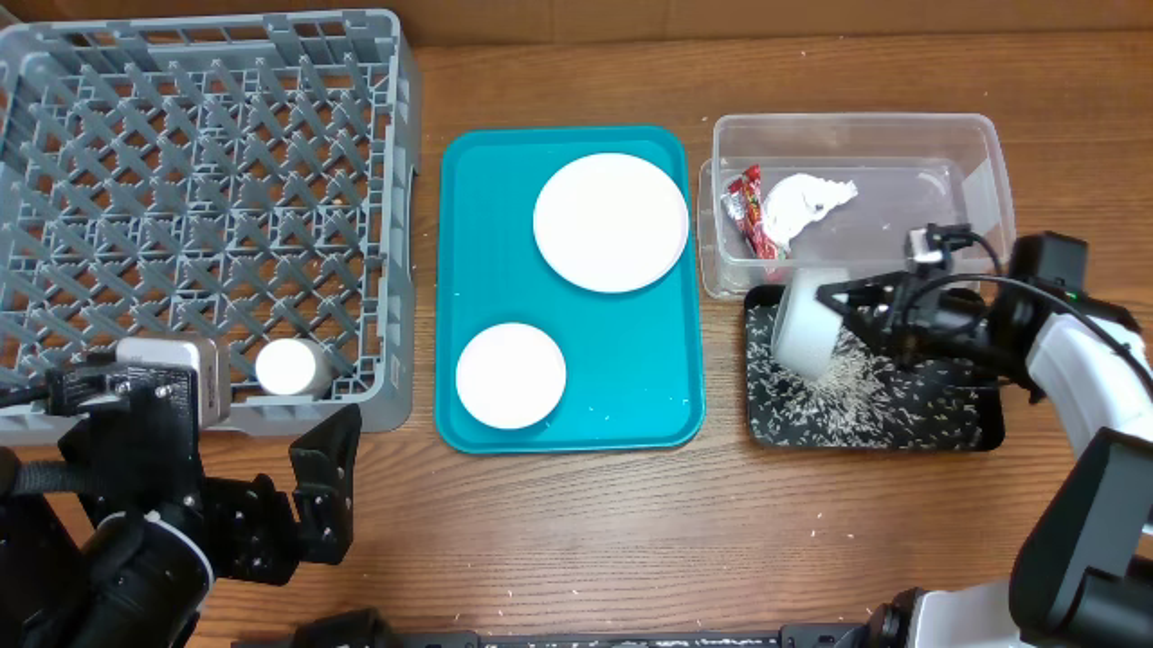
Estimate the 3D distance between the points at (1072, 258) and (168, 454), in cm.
69.3
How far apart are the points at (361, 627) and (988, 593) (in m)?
0.48
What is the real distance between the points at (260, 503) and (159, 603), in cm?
5.6
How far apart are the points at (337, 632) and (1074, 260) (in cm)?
69.2
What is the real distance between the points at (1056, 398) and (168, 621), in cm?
56.2
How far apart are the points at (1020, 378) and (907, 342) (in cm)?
10.0
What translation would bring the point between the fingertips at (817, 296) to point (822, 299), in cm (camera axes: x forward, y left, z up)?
-0.8, -0.3, -0.4
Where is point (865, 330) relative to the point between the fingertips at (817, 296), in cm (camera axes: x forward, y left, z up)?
-3.7, -3.3, -3.2
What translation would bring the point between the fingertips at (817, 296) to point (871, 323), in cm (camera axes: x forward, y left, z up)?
-4.1, -3.7, -2.6
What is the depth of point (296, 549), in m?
0.41
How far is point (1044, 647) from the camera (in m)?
0.48
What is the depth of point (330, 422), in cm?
43.0
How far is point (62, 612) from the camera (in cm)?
30.1
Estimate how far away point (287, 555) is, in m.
0.40
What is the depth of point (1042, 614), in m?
0.46
